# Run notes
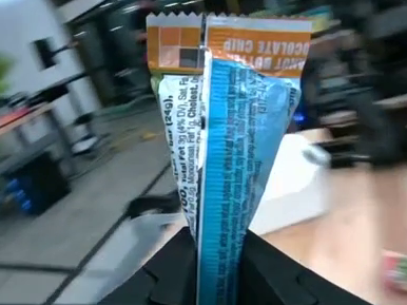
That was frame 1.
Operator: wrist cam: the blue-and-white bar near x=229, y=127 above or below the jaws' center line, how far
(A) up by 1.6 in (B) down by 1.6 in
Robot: (A) up by 1.6 in
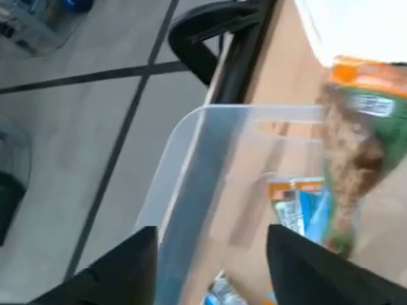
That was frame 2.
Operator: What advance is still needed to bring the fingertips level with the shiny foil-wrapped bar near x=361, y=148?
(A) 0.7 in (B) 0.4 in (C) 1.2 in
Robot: (C) 1.2 in
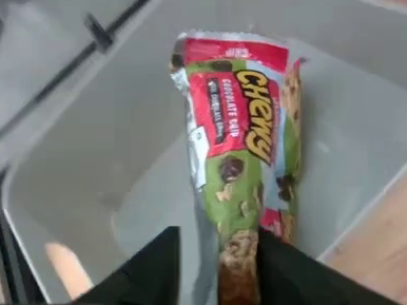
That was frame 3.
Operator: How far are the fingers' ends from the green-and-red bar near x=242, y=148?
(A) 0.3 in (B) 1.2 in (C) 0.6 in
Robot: (B) 1.2 in
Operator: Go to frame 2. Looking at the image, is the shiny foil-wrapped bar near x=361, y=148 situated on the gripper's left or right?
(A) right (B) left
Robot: (A) right
